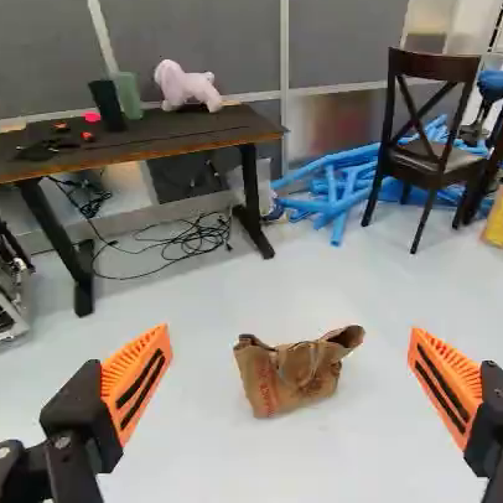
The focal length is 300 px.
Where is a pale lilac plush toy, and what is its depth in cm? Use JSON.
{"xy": [181, 86], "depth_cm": 131.3}
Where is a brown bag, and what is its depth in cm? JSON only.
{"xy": [285, 377], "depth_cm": 88.5}
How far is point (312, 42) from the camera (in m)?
1.600
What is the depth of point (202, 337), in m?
1.204
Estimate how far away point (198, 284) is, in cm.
144.5
